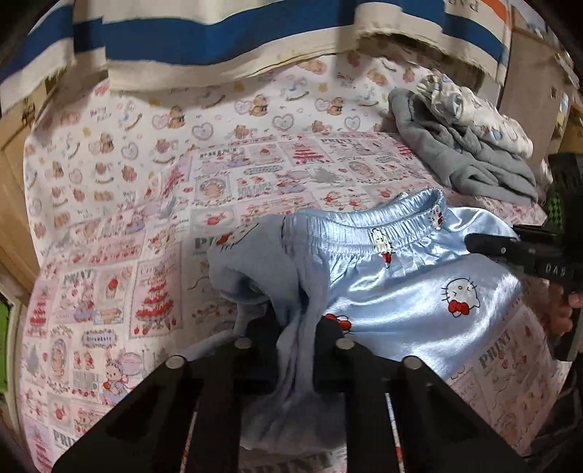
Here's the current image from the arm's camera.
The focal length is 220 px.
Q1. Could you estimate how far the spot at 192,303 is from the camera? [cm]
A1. 13.1 centimeters.

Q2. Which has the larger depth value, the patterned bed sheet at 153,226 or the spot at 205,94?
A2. The spot at 205,94.

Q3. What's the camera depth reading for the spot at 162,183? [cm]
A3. 24.7 centimeters.

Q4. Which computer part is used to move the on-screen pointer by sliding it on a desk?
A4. A mouse

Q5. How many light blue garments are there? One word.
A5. One

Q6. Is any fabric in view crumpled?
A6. Yes, it is.

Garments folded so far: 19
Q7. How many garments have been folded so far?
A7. 19 garments

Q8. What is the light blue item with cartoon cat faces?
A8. A piece of clothing

